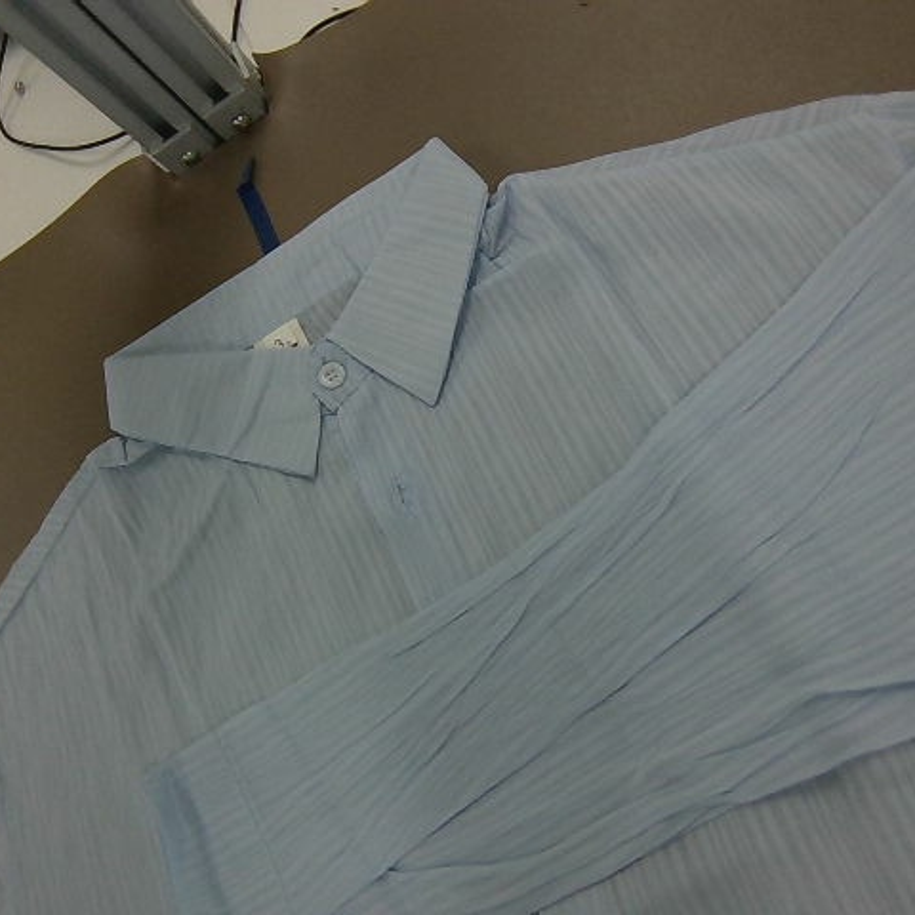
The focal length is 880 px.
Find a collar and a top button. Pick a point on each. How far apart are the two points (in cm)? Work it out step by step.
Collar: pixel (191, 386), depth ≈ 42.9 cm
Top button: pixel (330, 376), depth ≈ 40.6 cm
Difference across the image ≈ 7.1 cm
Depth difference = 42.9 − 40.6 = 2.3 cm
Distance = √(difference across the image² + depth difference²) = √(7.1² + 2.3²) = 7.5 cm
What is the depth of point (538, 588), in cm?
35.0
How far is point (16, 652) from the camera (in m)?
0.440
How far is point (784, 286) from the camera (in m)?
0.345
